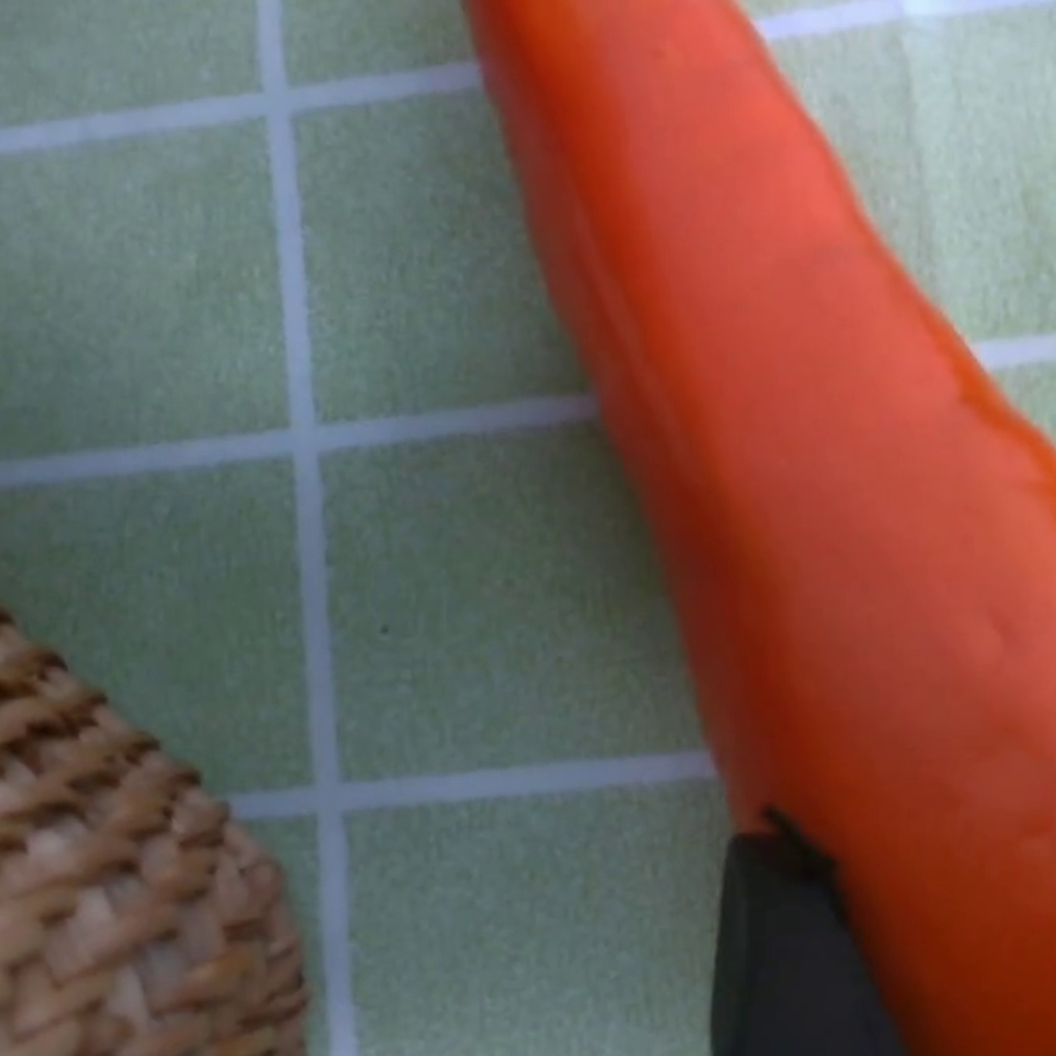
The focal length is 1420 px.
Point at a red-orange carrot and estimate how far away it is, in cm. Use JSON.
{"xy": [906, 599], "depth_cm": 10.0}
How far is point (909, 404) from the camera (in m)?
0.104
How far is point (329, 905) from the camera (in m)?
0.144
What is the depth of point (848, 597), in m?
0.102
